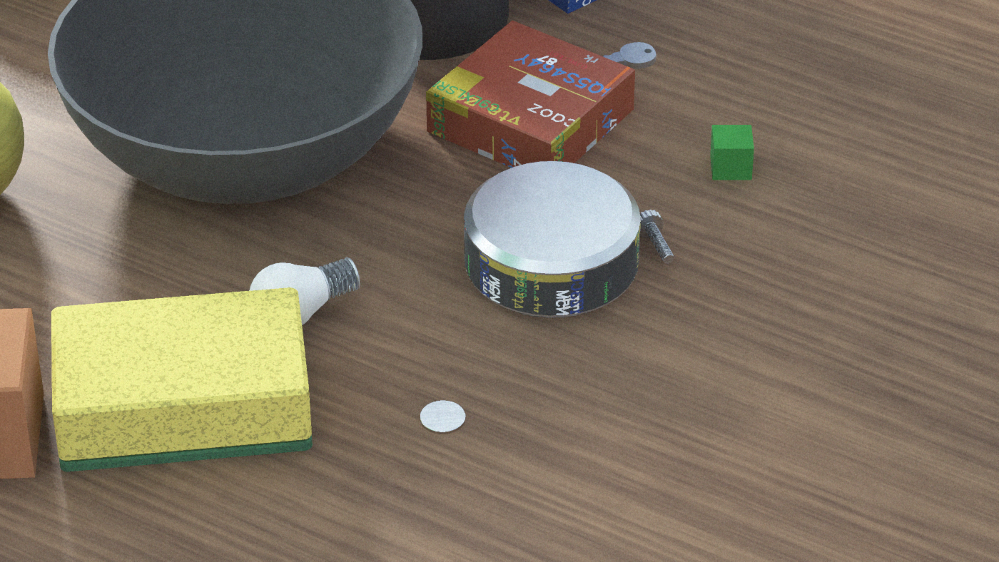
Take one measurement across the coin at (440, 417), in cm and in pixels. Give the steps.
Physical size: about 2.1 cm
Edges: (419, 417), (464, 417)
Apparent size = 464 - 419 = 45 px
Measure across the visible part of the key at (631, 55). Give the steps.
Physical size: about 2.7 cm
Edges: (604, 55), (655, 55)
Apparent size = 655 - 604 = 51 px
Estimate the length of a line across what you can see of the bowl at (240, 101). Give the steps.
Physical size: about 16.5 cm
Edges: (63, 101), (404, 101)
Apparent size = 404 - 63 = 341 px
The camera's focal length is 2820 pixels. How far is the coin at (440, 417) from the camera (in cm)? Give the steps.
Depth = focal length * physical size / apparent size = 2820 * 2.1 / 45 = 131.6 cm
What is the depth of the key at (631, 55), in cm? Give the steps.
Depth = focal length * physical size / apparent size = 2820 * 2.7 / 51 = 149.3 cm
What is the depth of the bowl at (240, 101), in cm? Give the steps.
Depth = focal length * physical size / apparent size = 2820 * 16.5 / 341 = 136.5 cm
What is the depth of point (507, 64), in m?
1.46
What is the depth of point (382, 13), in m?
1.45
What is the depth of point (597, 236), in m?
1.34
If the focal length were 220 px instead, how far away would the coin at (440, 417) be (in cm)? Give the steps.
Depth = focal length * physical size / apparent size = 220 * 2.1 / 45 = 10.3 cm
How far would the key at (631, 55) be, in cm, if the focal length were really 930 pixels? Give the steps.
Depth = focal length * physical size / apparent size = 930 * 2.7 / 51 = 49.2 cm
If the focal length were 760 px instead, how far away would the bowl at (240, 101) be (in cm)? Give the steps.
Depth = focal length * physical size / apparent size = 760 * 16.5 / 341 = 36.8 cm
